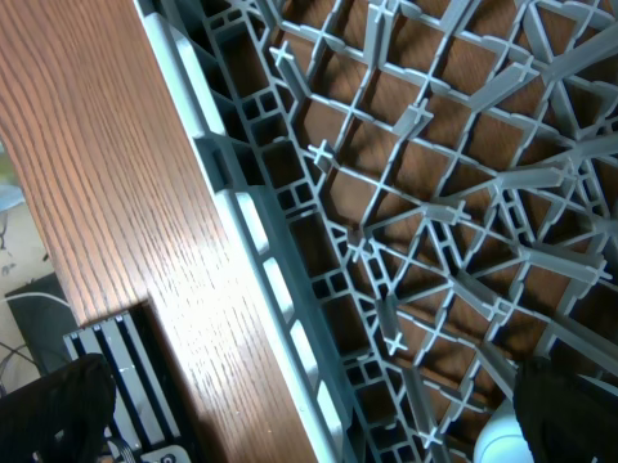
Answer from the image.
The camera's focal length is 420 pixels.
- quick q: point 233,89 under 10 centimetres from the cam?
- Nope.
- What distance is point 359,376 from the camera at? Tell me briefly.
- Around 30.6 centimetres.
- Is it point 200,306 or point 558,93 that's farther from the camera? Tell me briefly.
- Point 200,306 lies farther out.
